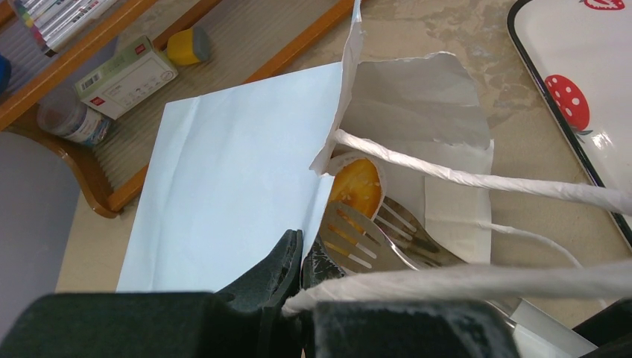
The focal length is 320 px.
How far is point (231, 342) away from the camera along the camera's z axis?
4.2cm

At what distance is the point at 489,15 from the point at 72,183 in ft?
1.983

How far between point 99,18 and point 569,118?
0.468 metres

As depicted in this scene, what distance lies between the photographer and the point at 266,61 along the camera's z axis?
0.412 metres

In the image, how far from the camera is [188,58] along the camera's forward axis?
0.427 metres

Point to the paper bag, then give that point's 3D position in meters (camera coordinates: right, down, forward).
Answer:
[224,193], at (-0.061, 0.007, 0.206)

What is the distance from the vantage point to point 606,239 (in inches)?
11.48

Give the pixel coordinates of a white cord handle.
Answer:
[478, 179]

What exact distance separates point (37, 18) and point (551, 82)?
519 millimetres

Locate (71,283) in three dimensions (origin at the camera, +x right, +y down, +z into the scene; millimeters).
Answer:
(-322, 130, 410)

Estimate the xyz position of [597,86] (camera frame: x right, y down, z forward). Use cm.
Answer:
(28.6, -9.8, 32.7)

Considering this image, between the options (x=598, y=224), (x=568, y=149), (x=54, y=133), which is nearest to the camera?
(x=598, y=224)

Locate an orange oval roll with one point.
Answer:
(357, 186)

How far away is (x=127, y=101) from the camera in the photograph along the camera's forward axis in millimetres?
425

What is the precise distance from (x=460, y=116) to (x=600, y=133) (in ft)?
0.765

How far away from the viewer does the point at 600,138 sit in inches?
12.33

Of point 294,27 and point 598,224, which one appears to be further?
point 294,27

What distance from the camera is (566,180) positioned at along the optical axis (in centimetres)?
31.3

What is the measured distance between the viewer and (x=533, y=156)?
12.83 inches

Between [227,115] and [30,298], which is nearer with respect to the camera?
[227,115]
